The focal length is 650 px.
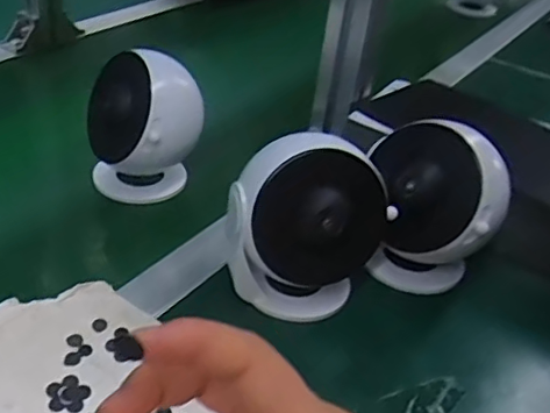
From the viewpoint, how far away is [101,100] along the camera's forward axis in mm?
574

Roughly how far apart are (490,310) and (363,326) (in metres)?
0.102

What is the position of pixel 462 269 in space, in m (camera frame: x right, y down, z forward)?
(0.152, 0.051, 0.546)

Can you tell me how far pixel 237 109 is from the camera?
1642mm

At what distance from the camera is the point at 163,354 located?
0.643ft

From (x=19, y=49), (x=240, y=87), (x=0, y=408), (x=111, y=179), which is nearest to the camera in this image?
(x=0, y=408)

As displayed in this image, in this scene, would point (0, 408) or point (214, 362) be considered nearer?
point (214, 362)

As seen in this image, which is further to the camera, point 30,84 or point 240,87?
point 240,87

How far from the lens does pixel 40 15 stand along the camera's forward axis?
2.708 feet

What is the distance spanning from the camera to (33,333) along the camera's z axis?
0.429m

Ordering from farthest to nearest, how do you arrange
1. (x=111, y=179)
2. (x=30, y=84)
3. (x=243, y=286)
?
(x=30, y=84) > (x=111, y=179) > (x=243, y=286)

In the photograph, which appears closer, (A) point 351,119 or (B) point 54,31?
(A) point 351,119

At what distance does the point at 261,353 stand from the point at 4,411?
248 millimetres

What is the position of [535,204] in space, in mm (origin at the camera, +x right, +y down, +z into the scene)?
(200, -2, 519)

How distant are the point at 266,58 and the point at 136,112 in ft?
3.391

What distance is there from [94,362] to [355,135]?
0.310 meters

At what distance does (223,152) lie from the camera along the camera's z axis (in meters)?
1.712

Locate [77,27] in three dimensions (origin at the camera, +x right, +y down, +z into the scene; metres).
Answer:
(-0.277, -0.251, 0.898)

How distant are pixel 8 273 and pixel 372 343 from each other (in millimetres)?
995

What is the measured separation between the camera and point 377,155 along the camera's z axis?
0.505 meters

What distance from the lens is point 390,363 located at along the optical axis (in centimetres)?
54.0

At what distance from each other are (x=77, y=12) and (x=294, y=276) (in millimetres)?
949

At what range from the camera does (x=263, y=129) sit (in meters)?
1.633
